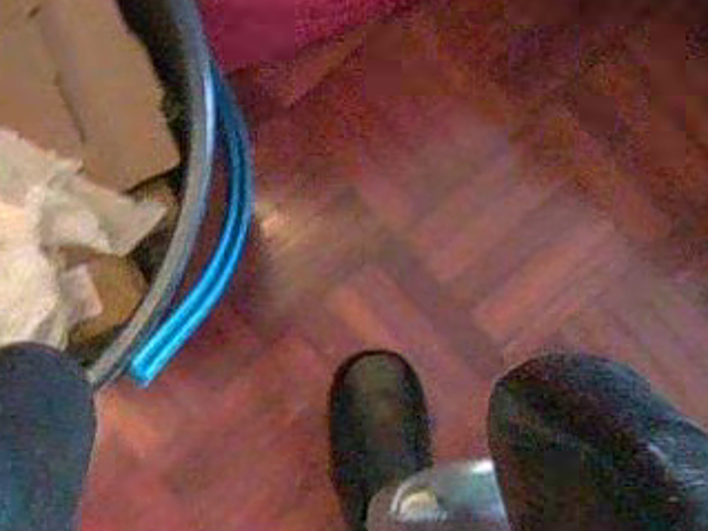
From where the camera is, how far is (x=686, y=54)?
27.19 inches

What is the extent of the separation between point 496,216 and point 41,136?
33.3 centimetres

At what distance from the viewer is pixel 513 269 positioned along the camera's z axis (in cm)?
66.8

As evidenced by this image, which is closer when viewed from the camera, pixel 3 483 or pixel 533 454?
pixel 3 483

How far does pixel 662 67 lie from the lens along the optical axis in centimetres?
68.9

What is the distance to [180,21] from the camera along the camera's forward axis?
14.63 inches

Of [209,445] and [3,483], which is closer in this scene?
[3,483]

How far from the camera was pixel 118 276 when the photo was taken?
1.588 ft

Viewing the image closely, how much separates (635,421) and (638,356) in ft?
2.013

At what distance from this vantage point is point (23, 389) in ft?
0.268

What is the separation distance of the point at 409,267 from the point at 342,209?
0.210 ft

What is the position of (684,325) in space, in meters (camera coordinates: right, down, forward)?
(0.234, 0.044, 0.673)

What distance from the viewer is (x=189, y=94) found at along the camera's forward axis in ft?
1.198

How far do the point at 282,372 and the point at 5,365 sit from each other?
0.567 metres

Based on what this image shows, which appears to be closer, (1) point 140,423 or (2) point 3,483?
(2) point 3,483

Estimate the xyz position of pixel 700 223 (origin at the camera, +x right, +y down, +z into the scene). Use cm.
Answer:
(24.5, -2.9, 68.2)

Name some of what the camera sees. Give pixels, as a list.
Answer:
- dark round bin [178,145]

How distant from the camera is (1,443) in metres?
0.071
